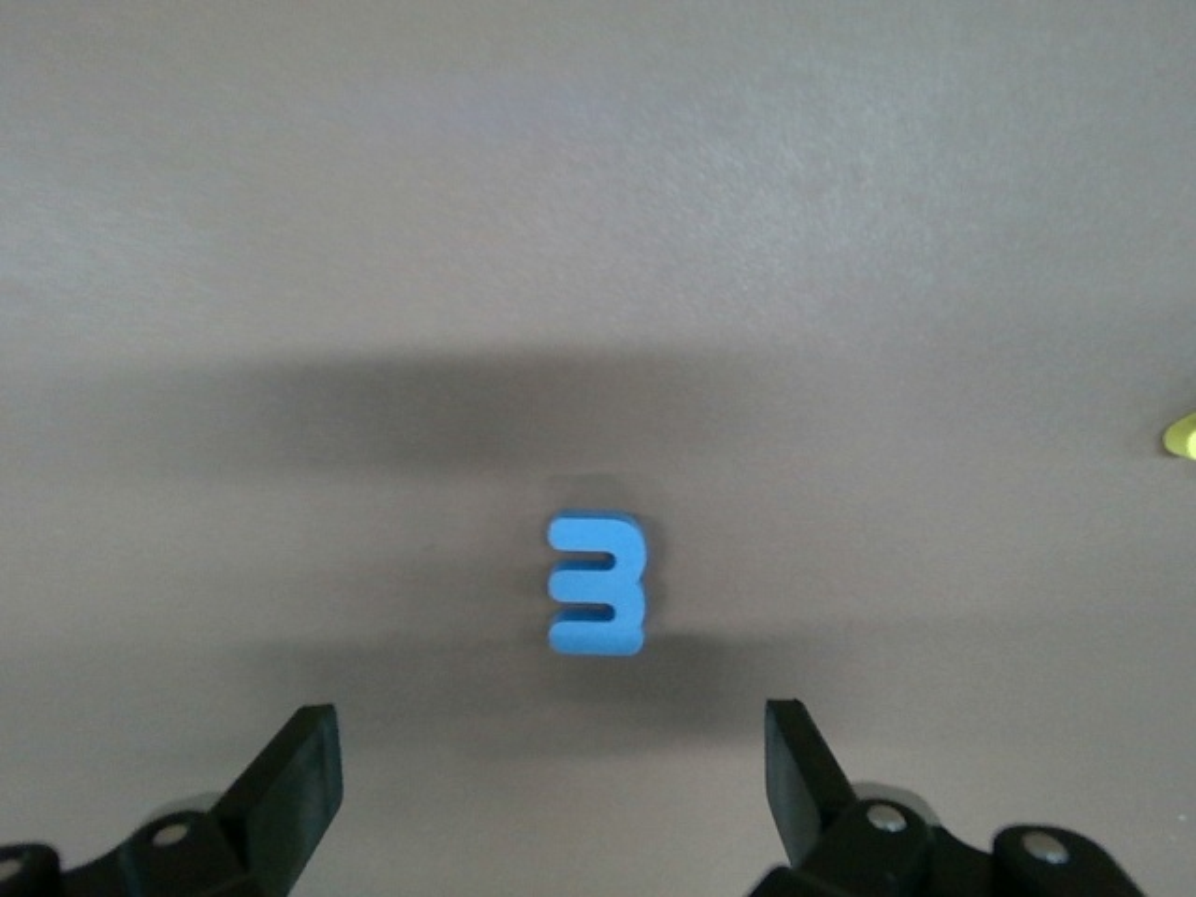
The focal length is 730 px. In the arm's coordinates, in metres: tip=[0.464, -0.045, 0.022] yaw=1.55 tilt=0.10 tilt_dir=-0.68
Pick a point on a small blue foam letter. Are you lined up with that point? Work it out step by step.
Small blue foam letter: at (608, 626)
Spot straight below the gripper: (567, 654)
Offset right in the picture ≈ 0.012 m
Offset up in the picture ≈ 0.010 m
Picture right, in the arm's axes = (cos(yaw), sin(yaw)) = (cos(1.55), sin(1.55)) = (0.021, 1.000)
Picture up, in the arm's axes = (-sin(yaw), cos(yaw)) = (-1.000, 0.021)
Move = offset right × picture right + offset up × picture up = 0.012 × (0.021, 1.000) + 0.010 × (-1.000, 0.021) = (-0.010, 0.012) m
Target = tip + move = (0.464, -0.045) + (-0.010, 0.012) = (0.454, -0.033) m
Distance to move = √((-0.010)² + 0.012²) = 0.016 m
Lined up (within 0.02 m)? 0.016 < 0.02, so yes
